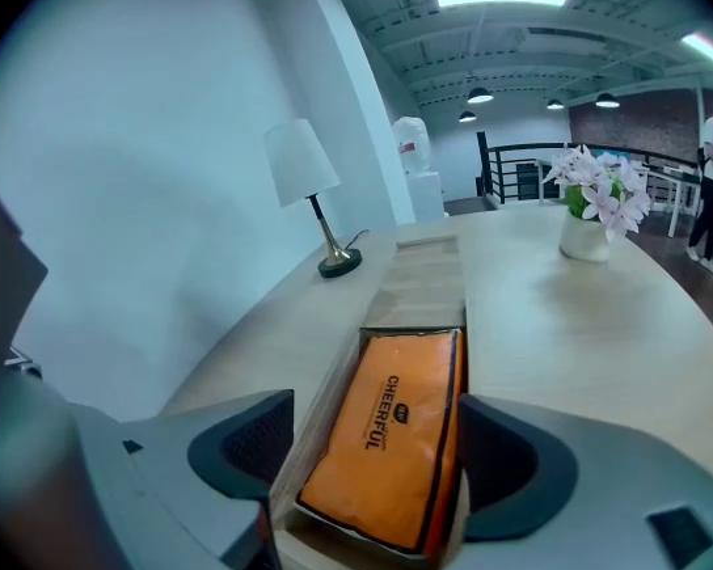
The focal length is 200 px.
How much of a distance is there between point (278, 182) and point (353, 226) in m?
0.705

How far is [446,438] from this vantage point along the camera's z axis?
0.286ft

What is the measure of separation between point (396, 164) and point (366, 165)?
365mm

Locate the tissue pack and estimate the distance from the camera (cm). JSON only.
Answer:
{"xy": [384, 413], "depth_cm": 11.3}

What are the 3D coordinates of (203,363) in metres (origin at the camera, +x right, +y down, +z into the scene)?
(-0.380, 0.185, 0.408)

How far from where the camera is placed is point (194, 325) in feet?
1.397

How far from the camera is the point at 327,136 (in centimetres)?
88.7

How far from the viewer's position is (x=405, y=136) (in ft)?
4.262

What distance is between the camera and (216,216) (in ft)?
1.618

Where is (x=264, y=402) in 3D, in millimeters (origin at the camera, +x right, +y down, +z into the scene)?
(-37, 45, 67)

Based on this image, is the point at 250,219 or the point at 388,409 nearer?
the point at 388,409

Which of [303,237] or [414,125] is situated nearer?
[303,237]

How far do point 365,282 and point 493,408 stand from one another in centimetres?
39.7

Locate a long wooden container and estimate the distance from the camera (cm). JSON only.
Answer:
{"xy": [420, 288], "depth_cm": 22.5}

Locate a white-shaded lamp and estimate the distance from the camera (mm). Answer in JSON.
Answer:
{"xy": [302, 163], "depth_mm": 399}

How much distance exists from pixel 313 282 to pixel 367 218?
2.130 ft

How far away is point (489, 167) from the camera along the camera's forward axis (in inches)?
110.88

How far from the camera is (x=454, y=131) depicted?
3.996 m

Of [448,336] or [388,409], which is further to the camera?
[448,336]

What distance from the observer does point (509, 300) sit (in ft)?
0.808
